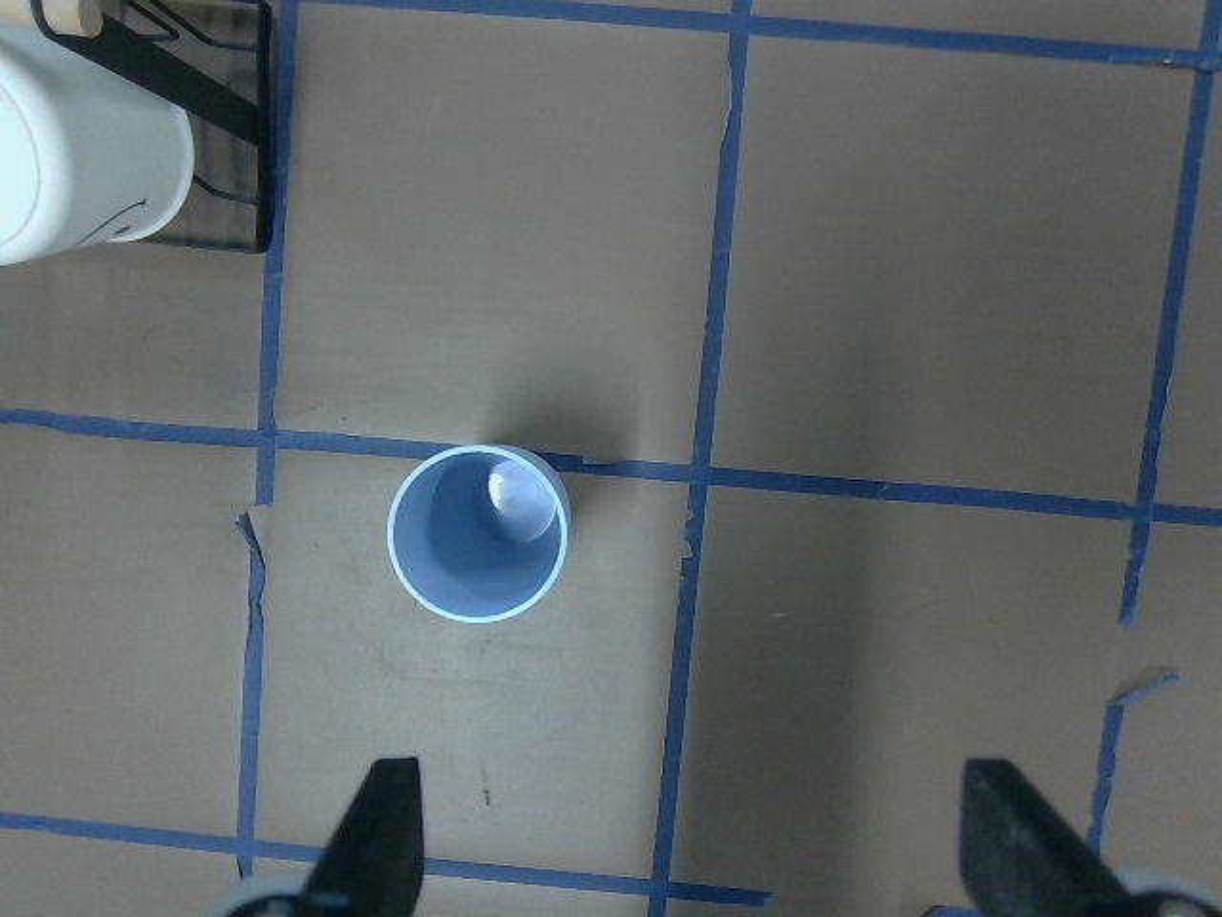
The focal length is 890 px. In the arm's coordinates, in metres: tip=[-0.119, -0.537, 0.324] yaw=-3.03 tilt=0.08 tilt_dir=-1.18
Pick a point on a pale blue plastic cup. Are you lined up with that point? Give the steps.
Pale blue plastic cup: pixel (476, 535)
Spot straight below the gripper: (657, 544)
Gap right in the picture ≈ -0.098 m
Gap up in the picture ≈ 0.008 m
Picture right, in the arm's axes = (cos(yaw), sin(yaw)) = (cos(-3.03), sin(-3.03)) = (-0.994, -0.111)
Picture up, in the arm's axes = (-sin(yaw), cos(yaw)) = (0.111, -0.994)
Move = gap right * picture right + gap up * picture up = -0.098 * (-0.994, -0.111) + 0.008 * (0.111, -0.994) = (0.098, 0.003) m
Target = tip + move = (-0.119, -0.537) + (0.098, 0.003) = (-0.021, -0.534) m
Length of the move = sqrt(0.098^2 + 0.003^2) = 0.098 m
Lined up (within 0.02 m)? 0.098 >= 0.02, so no
